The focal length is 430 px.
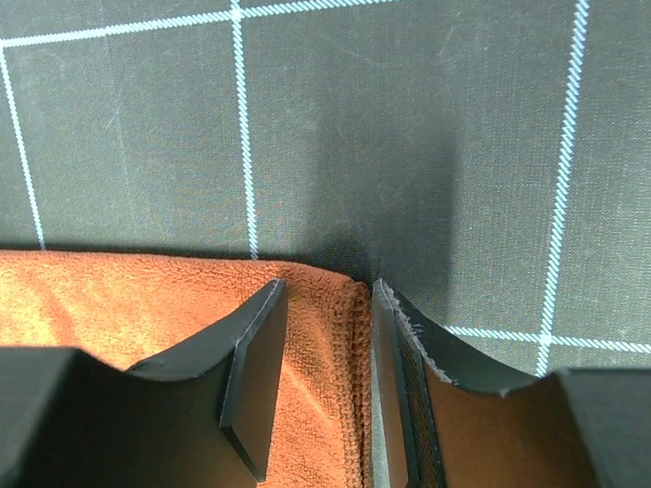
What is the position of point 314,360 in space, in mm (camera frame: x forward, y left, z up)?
(159, 4, -44)

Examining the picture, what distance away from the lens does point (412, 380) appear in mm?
79

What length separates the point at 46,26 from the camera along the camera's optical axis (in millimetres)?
165

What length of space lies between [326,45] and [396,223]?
0.06 m

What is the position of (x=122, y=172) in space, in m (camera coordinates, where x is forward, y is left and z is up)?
(0.172, 0.082, 0.029)

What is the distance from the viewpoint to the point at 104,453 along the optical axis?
41mm

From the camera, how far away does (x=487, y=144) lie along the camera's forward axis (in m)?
0.13

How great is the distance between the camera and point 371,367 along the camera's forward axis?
0.16 meters

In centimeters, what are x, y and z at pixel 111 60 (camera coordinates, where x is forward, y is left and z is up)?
(16.0, 8.1, 6.9)

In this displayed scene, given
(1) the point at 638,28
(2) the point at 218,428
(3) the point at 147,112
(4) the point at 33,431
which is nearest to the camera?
(4) the point at 33,431

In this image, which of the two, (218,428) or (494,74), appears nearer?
(218,428)

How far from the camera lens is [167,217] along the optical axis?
0.562ft

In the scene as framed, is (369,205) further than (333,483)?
No

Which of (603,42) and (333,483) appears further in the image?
(333,483)

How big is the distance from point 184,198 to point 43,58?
8.0 cm

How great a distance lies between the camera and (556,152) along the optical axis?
12.3cm

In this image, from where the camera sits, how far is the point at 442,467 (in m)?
0.06

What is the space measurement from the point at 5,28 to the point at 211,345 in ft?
0.56

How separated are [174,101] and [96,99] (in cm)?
3.6

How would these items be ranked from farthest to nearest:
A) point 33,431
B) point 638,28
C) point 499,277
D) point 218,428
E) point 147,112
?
point 147,112, point 499,277, point 638,28, point 218,428, point 33,431

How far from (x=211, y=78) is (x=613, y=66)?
125mm

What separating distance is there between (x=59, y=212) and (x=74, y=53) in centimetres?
6.7

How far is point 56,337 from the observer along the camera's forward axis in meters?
0.20
